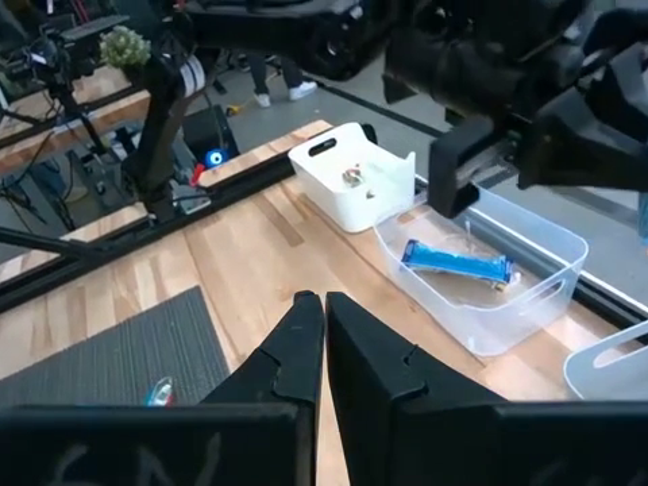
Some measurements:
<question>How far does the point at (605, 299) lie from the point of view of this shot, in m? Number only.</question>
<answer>0.465</answer>
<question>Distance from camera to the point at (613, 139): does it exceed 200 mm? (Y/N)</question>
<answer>Y</answer>
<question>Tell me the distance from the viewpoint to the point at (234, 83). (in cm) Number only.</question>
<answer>435.8</answer>
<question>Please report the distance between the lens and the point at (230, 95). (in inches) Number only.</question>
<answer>161.1</answer>
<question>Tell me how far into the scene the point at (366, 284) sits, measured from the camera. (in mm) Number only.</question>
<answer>578</answer>
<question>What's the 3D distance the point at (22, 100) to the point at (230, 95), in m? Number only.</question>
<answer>2.407</answer>
